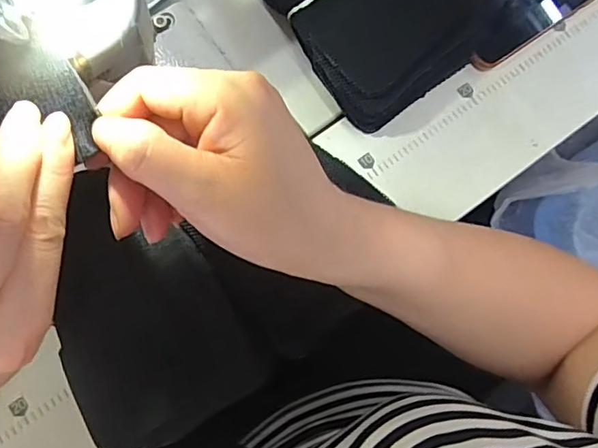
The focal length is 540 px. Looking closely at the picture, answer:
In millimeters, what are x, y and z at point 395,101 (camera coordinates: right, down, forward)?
(66, -85, 375)

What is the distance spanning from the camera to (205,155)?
0.671 feet

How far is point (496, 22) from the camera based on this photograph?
0.416 meters

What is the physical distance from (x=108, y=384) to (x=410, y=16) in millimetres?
308

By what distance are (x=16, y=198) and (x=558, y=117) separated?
40.6 cm

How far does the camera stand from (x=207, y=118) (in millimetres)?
206

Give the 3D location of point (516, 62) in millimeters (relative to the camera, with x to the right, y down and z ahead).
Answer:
(172, -129, 435)

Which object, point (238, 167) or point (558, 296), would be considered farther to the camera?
point (558, 296)

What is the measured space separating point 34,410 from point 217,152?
264 mm

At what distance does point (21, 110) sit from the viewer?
20.5cm

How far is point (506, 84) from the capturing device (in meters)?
0.434

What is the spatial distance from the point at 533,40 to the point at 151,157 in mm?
362

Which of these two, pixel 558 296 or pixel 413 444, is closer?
pixel 413 444

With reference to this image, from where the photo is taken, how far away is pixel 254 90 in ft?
0.676

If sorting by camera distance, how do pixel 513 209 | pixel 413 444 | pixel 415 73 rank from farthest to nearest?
pixel 513 209, pixel 415 73, pixel 413 444

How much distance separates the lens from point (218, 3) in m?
0.403

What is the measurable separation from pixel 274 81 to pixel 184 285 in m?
0.171

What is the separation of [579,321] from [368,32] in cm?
22.1

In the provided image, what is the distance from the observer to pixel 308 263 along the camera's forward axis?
0.757 ft

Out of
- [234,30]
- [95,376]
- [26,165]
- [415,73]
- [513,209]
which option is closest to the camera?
[26,165]

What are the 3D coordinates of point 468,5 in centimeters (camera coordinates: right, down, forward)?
(12.1, -15.8, 38.9)

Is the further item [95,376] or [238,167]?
[95,376]

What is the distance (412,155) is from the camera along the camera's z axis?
41.7cm
